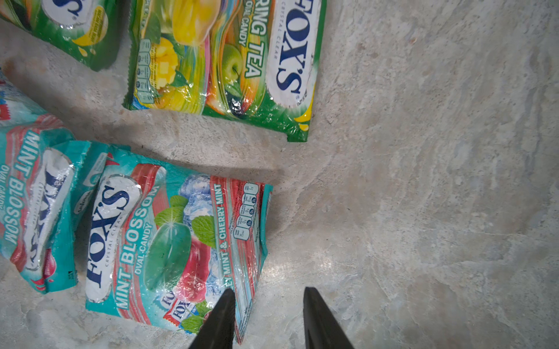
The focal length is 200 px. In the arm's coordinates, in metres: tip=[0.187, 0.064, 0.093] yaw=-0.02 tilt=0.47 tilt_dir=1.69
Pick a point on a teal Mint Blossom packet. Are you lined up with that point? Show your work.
Teal Mint Blossom packet: pixel (169, 242)
Where the gripper would land: (273, 246)
Offset right in the picture ≈ -0.081 m
Offset up in the picture ≈ 0.010 m
Picture right, in the arm's axes = (cos(yaw), sin(yaw)) = (cos(-0.02), sin(-0.02)) = (1.000, -0.020)
Picture up, in the arm's axes = (-sin(yaw), cos(yaw)) = (0.020, 1.000)
Move = offset right × picture right + offset up × picture up = -0.081 × (1.000, -0.020) + 0.010 × (0.020, 1.000) = (-0.081, 0.012) m
New position = tip + move = (0.187, 0.064) + (-0.081, 0.012) = (0.106, 0.076) m
Distance to move = √((-0.081)² + 0.012²) = 0.082 m
Lined up (within 0.02 m)? 0.082 ≥ 0.02, so no
